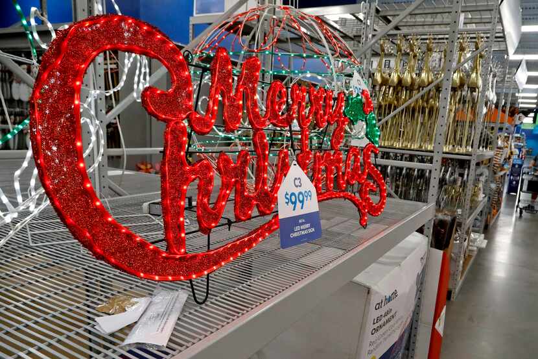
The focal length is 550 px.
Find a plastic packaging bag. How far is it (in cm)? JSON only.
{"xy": [157, 320], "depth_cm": 97.7}
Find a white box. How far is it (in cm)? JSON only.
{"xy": [360, 311], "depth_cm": 148.9}
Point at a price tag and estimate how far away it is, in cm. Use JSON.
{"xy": [297, 209], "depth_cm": 126.1}
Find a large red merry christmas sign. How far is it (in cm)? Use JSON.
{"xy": [175, 163], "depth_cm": 103.1}
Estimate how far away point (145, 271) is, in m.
1.002
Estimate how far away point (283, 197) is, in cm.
122.9
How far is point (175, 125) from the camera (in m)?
1.015
